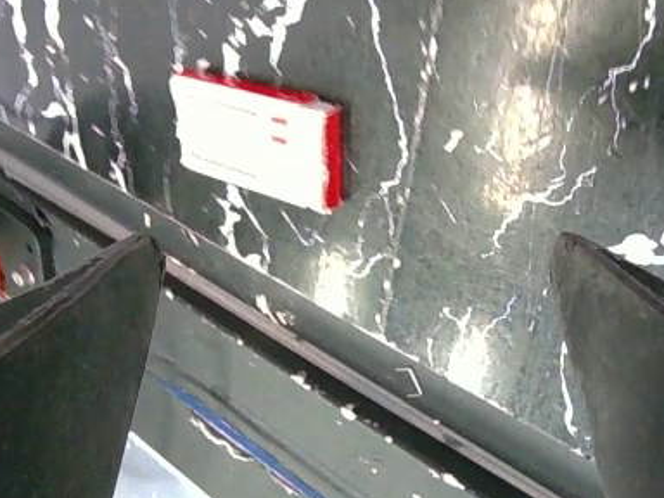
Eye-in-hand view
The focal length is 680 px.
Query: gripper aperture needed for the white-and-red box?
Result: Around 0.041 m.
